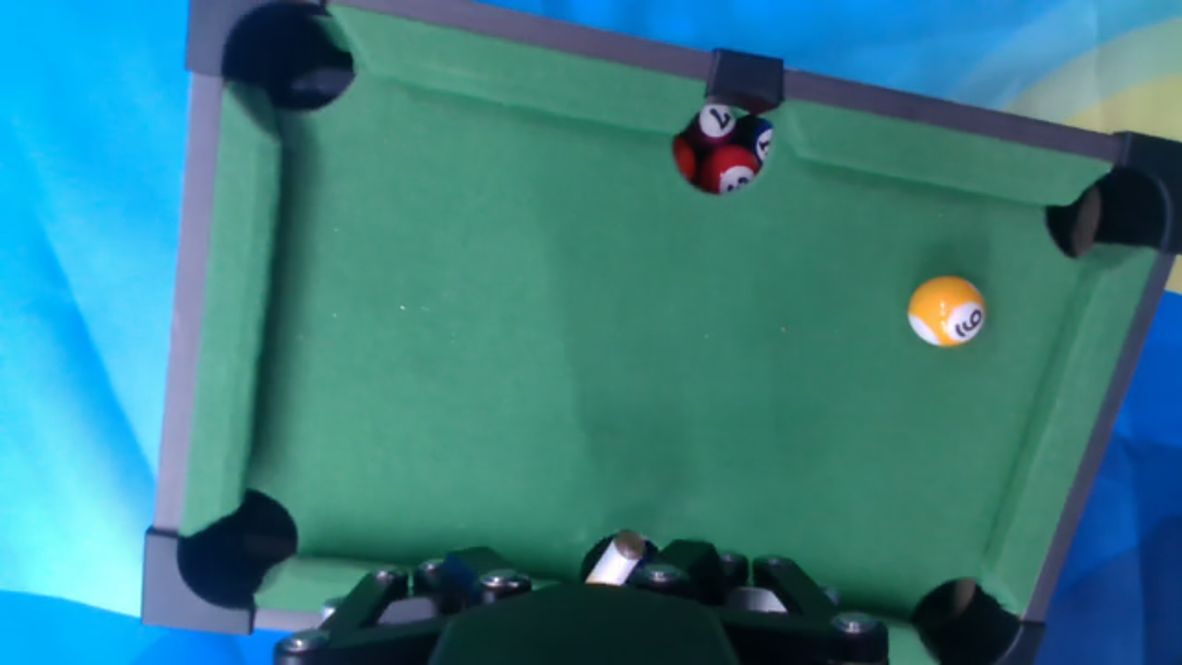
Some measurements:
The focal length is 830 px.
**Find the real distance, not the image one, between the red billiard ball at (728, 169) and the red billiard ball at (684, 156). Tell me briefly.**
About 0.019 meters, straight-line.

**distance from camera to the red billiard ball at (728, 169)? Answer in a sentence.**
It's 0.322 meters away.

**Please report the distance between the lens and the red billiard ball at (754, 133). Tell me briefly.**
0.323 meters, roughly.

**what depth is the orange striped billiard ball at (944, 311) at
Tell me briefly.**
About 0.295 meters.

